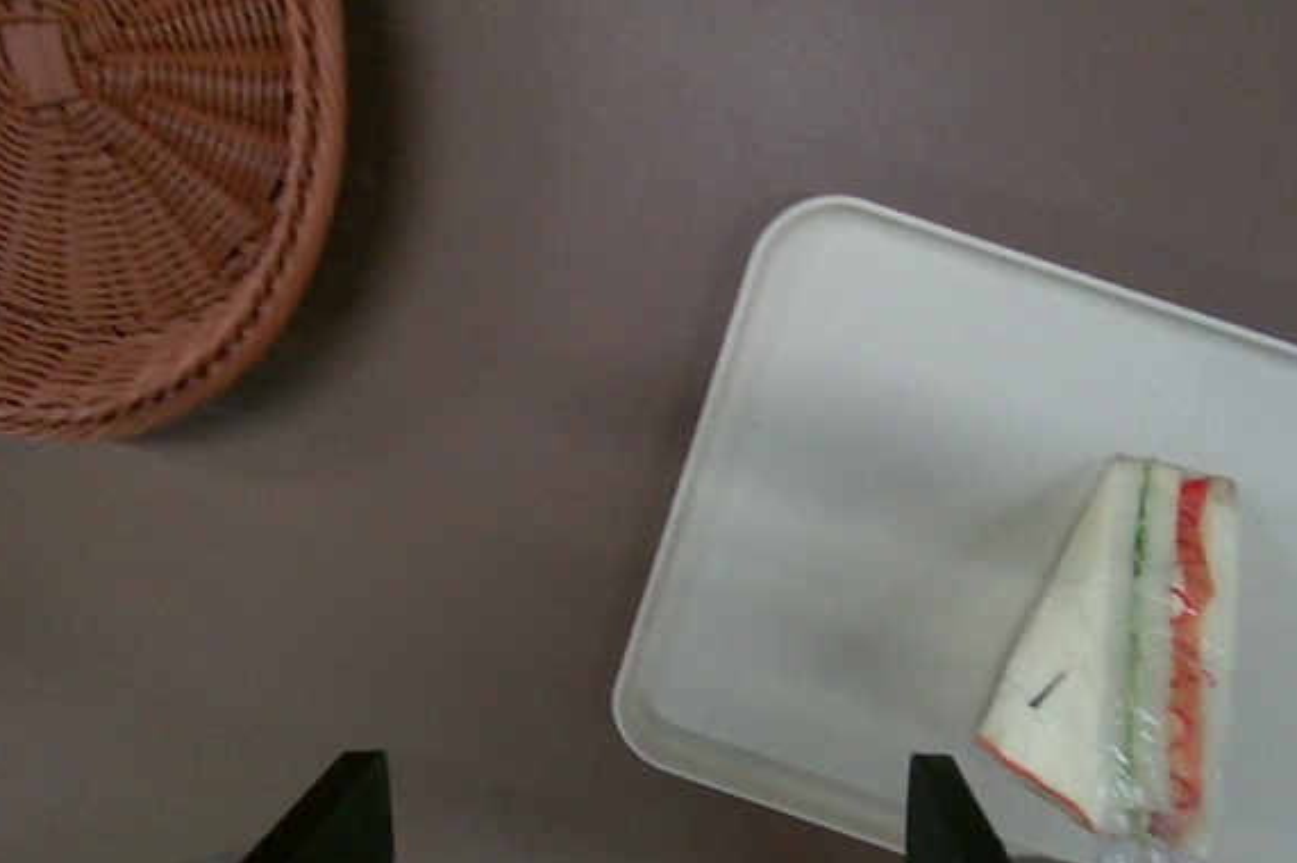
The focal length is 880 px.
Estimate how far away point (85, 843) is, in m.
0.48
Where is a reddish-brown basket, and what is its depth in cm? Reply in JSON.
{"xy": [126, 176], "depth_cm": 36.3}
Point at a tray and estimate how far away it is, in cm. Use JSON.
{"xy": [898, 471], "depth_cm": 36.7}
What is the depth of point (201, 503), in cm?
41.7
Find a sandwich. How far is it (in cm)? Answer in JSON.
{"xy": [1125, 652], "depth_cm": 30.5}
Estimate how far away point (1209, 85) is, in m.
0.31
